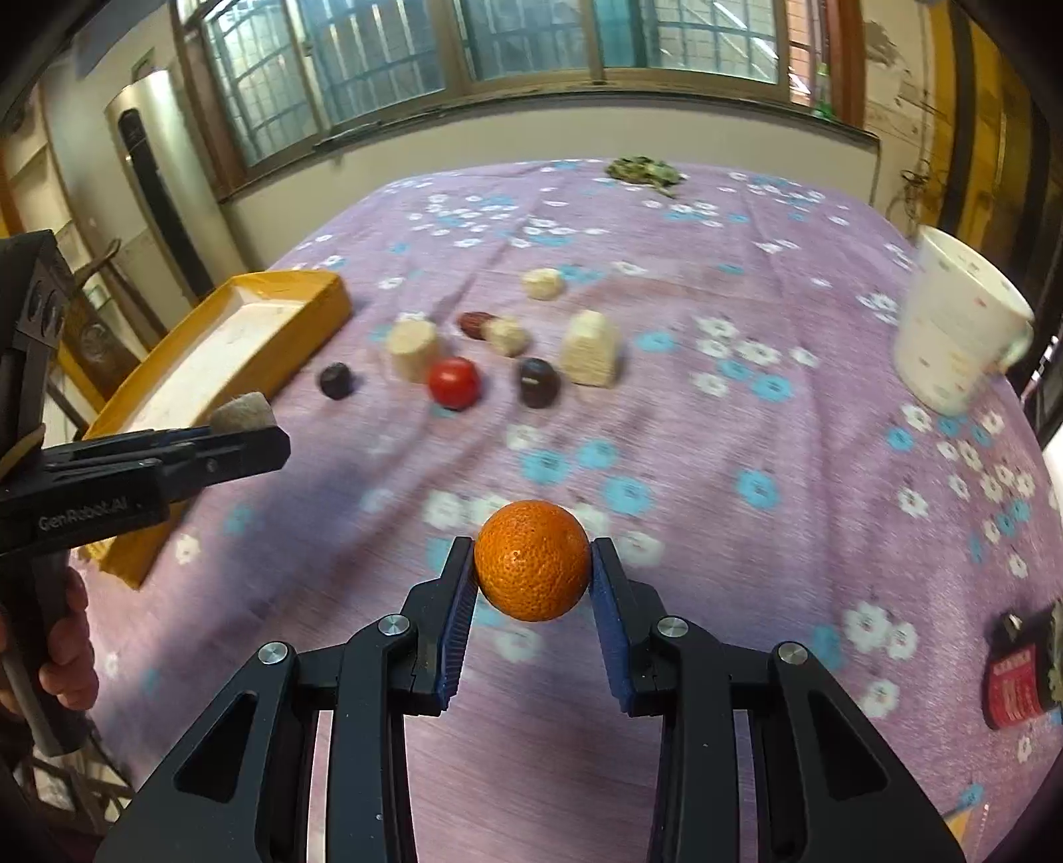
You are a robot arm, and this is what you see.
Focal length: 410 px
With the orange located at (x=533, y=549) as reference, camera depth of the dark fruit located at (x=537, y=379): farther.
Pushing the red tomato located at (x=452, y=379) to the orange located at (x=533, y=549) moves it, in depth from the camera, closer
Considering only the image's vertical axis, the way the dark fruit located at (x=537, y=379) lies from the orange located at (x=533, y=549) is up.
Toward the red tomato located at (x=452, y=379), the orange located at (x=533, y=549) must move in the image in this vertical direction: up.
